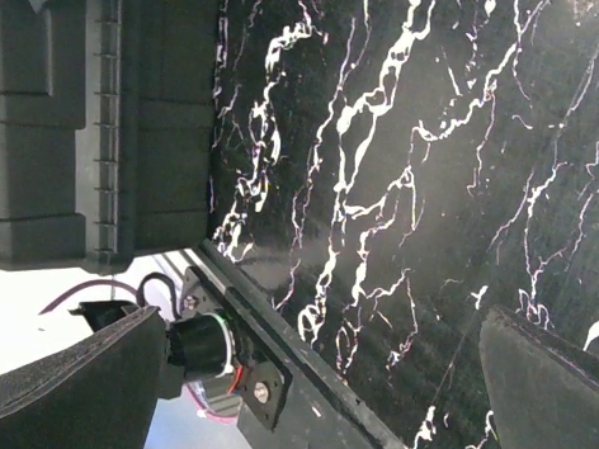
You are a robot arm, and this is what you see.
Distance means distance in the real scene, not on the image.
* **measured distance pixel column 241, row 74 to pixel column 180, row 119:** 72mm
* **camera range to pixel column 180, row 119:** 523mm
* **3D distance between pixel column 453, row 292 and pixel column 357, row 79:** 163mm
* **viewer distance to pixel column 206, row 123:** 546mm
